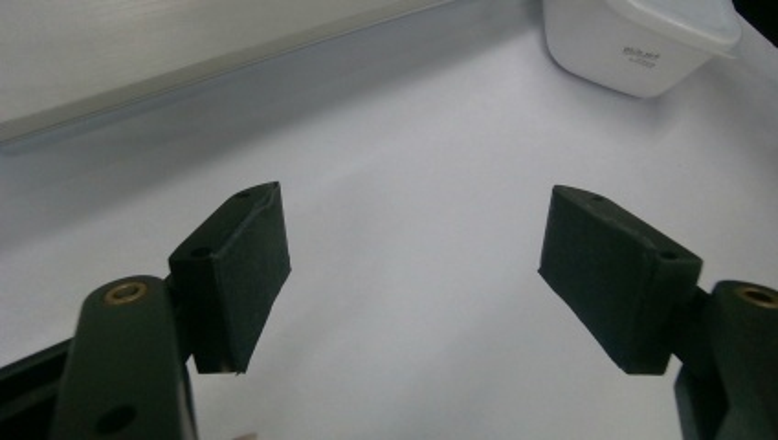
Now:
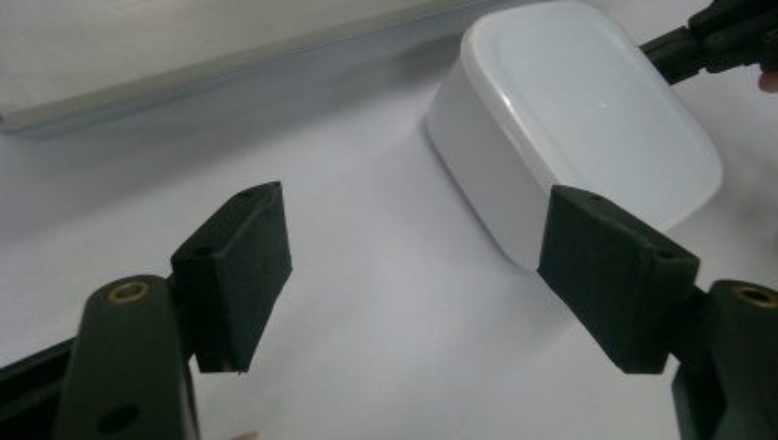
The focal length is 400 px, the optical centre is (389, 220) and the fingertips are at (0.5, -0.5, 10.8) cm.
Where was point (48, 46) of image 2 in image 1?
[18, 60]
